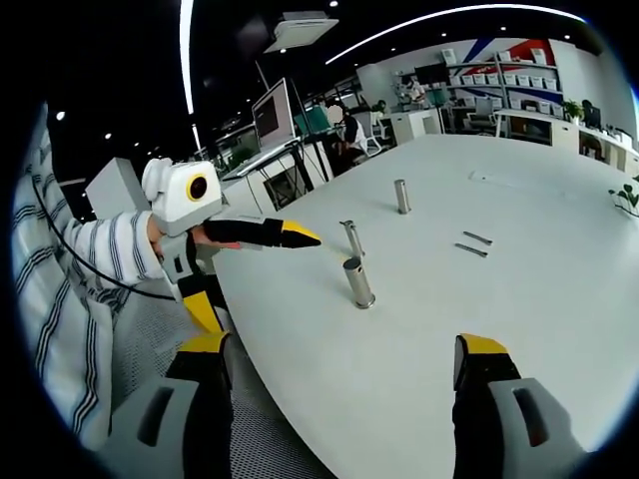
Work out how much farther pixel column 243, row 141 lies from the camera than the monitor at column 272, row 114 does. Answer: about 3.52 m
which one is more distant pixel column 254, row 404 or pixel column 249, row 136 Answer: pixel column 249, row 136
Is pixel column 337, row 135 in excess of 3 m from the lens? Answer: no
For my depth test, please say which of pixel column 387, row 73 and pixel column 155, row 246 is the farther object. Answer: pixel column 387, row 73
